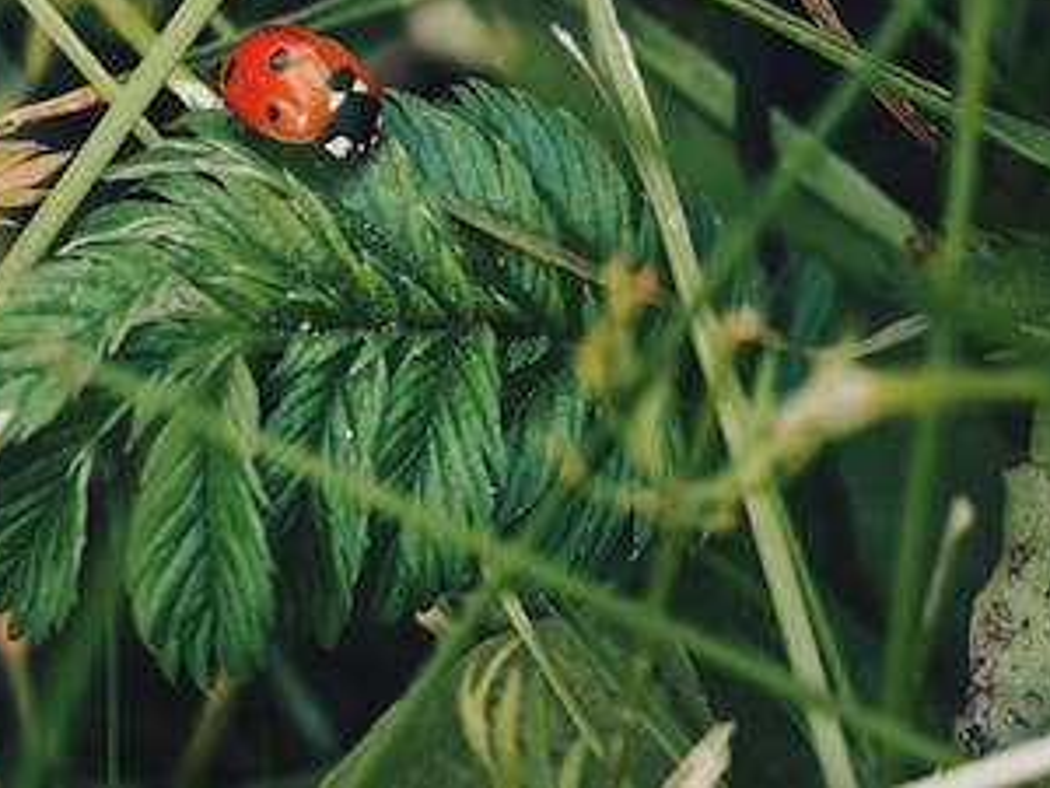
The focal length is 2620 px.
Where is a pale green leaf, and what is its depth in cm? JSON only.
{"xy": [533, 716], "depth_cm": 11.4}
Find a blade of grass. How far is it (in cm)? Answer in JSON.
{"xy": [953, 232], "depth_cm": 10.1}
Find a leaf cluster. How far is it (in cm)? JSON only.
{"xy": [299, 372], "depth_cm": 11.0}
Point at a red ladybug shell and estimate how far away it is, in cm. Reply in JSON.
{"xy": [302, 89], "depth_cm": 11.9}
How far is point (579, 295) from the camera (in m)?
0.117
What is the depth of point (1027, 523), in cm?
11.7
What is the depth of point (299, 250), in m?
0.112
